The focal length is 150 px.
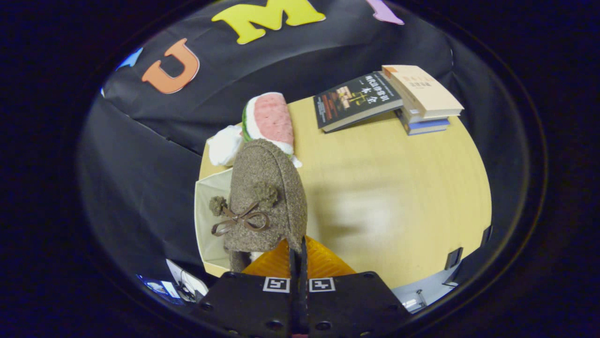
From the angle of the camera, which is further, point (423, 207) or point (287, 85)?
point (287, 85)

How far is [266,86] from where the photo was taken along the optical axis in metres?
0.572

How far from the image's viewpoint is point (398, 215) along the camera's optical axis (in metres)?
0.307

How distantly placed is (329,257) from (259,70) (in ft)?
2.359

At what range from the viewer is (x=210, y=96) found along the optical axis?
0.547 m

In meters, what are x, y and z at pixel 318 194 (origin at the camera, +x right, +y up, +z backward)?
(0.040, -0.071, -0.405)

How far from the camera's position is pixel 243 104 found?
2.122 feet

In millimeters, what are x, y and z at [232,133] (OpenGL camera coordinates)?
(-264, 164, -498)

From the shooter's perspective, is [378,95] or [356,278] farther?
[378,95]

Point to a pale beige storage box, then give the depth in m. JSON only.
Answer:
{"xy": [206, 211], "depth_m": 0.351}

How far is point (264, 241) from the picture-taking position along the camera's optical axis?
0.363ft

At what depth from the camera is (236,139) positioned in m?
0.495

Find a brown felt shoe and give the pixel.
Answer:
(265, 197)

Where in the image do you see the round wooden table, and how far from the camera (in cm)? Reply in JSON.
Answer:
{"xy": [398, 202], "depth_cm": 31.9}

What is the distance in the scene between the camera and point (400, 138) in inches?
14.79

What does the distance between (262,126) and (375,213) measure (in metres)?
0.397

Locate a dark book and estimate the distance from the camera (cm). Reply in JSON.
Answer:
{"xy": [356, 101], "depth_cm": 38.2}

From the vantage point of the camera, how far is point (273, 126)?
39.4 centimetres

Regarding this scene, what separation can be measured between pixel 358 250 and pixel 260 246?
0.304 meters

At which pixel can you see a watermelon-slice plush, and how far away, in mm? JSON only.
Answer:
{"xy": [269, 117], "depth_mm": 403}

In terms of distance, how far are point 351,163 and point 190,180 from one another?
3.437 ft

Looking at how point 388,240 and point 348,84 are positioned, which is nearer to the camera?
point 388,240
